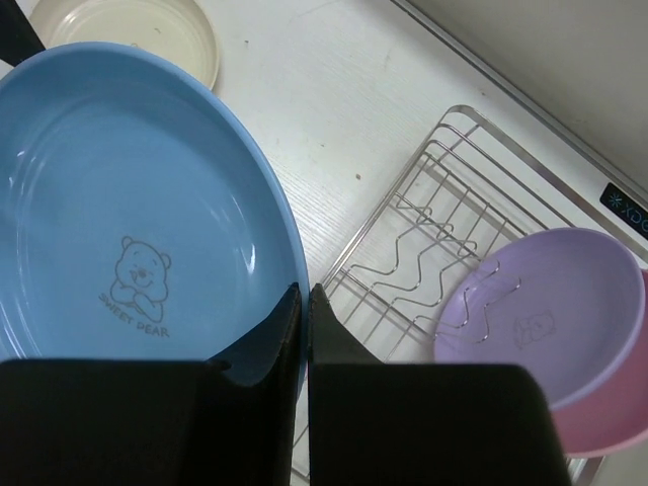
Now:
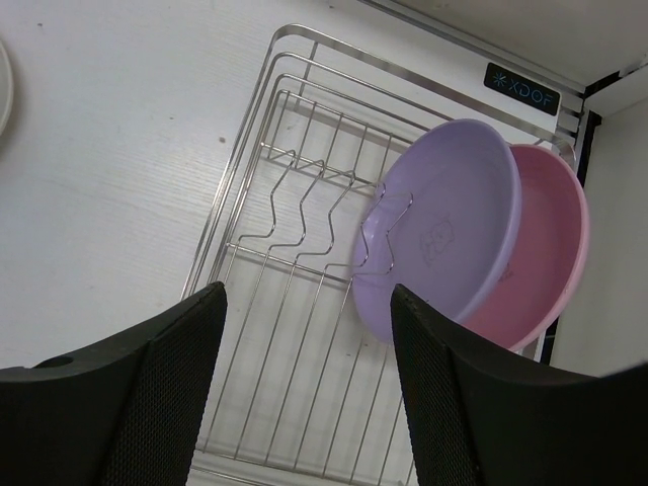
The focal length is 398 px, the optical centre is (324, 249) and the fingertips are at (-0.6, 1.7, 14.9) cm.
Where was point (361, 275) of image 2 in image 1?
[445, 335]
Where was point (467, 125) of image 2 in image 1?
[595, 236]
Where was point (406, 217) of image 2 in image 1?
[507, 297]
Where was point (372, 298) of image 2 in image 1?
[450, 359]
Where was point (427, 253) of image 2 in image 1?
[521, 337]
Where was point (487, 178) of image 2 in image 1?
[606, 291]
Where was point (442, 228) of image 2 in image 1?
[543, 319]
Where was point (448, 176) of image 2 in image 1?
[561, 275]
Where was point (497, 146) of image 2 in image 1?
[627, 266]
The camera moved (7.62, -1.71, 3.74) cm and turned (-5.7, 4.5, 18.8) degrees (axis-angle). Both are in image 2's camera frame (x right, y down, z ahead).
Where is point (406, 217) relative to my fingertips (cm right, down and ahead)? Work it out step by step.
Same point in image 1: (507, 297)
Lens distortion: small
Without the rotation = (507, 297) rotated by (5.7, -4.5, -18.8) degrees = (470, 203)
Disparity in x = 470 - 406 = 64 px
Pixels from centre = 470 - 324 = 146 px
Depth = (focal length * move right - pixels from centre * move ahead) / disparity = (398 * 7.62 - 146 * 3.74) / 64 = (3032.76 - 546.04) / 64 = 2486.72 / 64 = 38.9 cm
Right of the camera = (x - centre x) * depth / focal length = (406 - 324) * 38.9 / 398 = 8.0 cm
Down from the camera = (y - centre y) * depth / focal length = (217 - 249) * 38.9 / 398 = -3.1 cm
Offset = (right, down, depth) - fingertips = (8.0, -3.1, 38.9) - (-0.6, 1.7, 14.9) = (8.6, -4.8, 24.0) cm
Is that point where the fingertips would close? no
